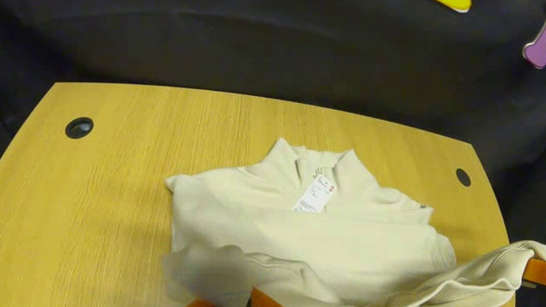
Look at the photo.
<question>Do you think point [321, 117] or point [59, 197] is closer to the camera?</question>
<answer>Point [59, 197]</answer>
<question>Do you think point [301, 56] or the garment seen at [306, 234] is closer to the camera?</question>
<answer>The garment seen at [306, 234]</answer>
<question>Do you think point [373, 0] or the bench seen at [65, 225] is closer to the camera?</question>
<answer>The bench seen at [65, 225]</answer>
